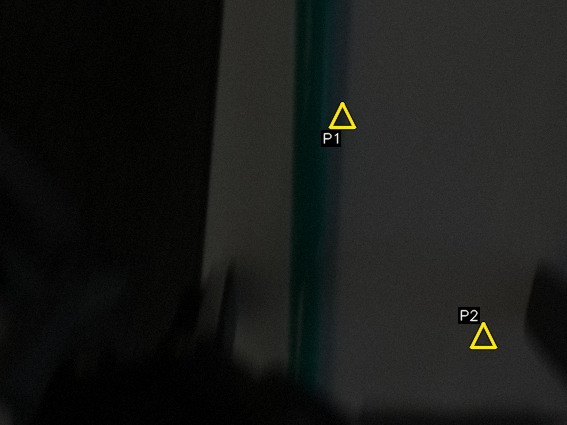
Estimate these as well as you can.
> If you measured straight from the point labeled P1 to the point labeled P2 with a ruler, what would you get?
About 8.1 cm.
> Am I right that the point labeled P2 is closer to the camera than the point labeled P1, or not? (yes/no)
No.
